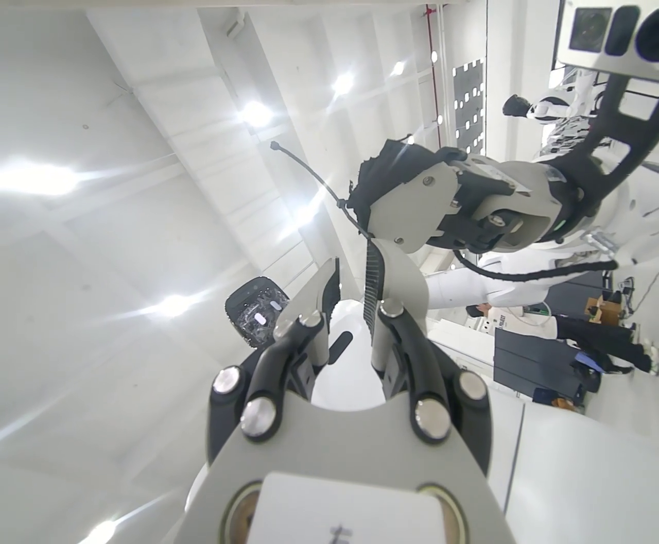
Need the farther of the spot at <308, 83> and the spot at <233, 24> from the camera. The spot at <308, 83>
Would you say the spot at <350, 252> sits under 5 feet away from the camera? No
Which has the lower depth value, the spot at <428, 383> or the spot at <451, 222>? The spot at <428, 383>
Less than 3 feet from the camera: is that where the spot at <128, 288> is? No
Quick sanity check: the spot at <131, 321> more than 3 feet out from the camera? Yes
